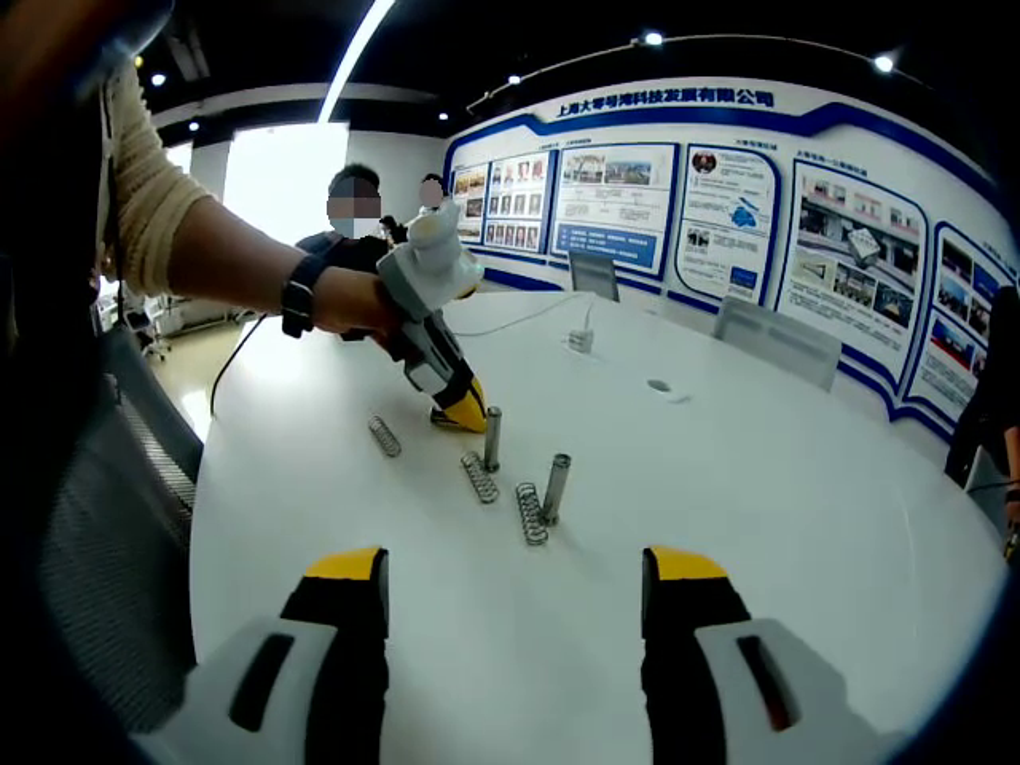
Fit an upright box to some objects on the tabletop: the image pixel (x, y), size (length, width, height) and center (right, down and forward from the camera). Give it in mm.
1. metal cylindrical pin: [561, 462], [11, 6, 57], [30, 76, 218] mm

